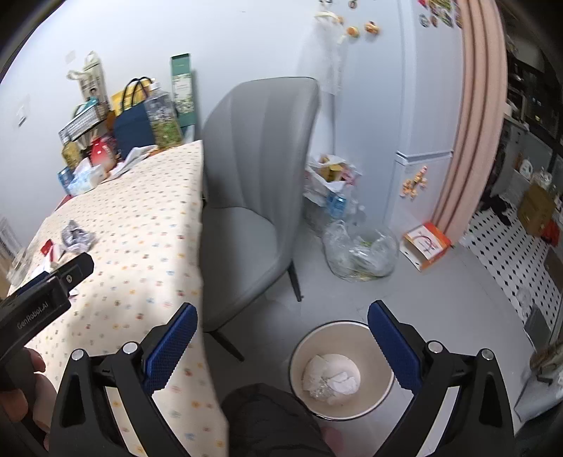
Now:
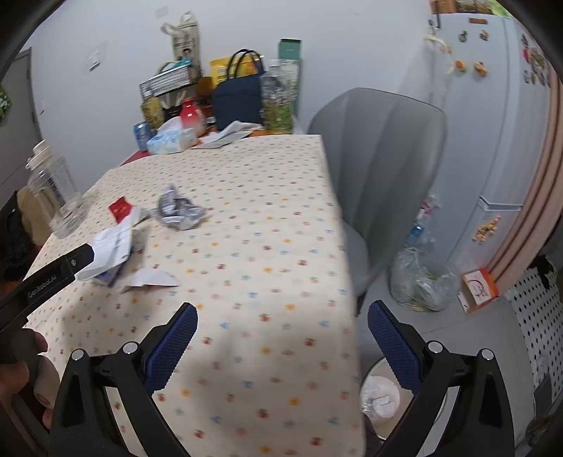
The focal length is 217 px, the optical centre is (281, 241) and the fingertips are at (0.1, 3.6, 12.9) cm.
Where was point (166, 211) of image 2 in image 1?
[68, 242]
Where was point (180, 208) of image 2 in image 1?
[77, 237]
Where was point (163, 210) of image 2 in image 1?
[66, 242]
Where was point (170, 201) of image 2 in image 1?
[69, 234]
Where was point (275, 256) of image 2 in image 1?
[130, 256]
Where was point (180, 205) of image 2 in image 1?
[76, 235]
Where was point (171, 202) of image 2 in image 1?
[69, 234]
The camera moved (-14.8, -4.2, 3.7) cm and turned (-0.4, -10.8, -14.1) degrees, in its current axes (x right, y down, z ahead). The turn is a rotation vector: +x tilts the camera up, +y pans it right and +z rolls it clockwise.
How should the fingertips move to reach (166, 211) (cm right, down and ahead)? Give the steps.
In image 1: (68, 242)
Lens distortion: too large to triangulate
Depth ≈ 25.2 cm
Right of the camera ≈ -14.9 cm
Down from the camera ≈ -3.9 cm
Offset = (right, down, depth) - fingertips = (-14.9, -3.9, 25.2) - (0.1, 3.6, 12.9) = (-15.0, -7.5, 12.3) cm
Would closing now pinch that exact spot? no
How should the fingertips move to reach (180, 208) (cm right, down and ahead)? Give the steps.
In image 1: (77, 237)
Lens distortion: too large to triangulate
Depth ≈ 26.0 cm
Right of the camera ≈ -13.2 cm
Down from the camera ≈ -4.3 cm
Offset = (right, down, depth) - fingertips = (-13.2, -4.3, 26.0) - (0.1, 3.6, 12.9) = (-13.3, -7.9, 13.1) cm
Would closing now pinch that exact spot? no
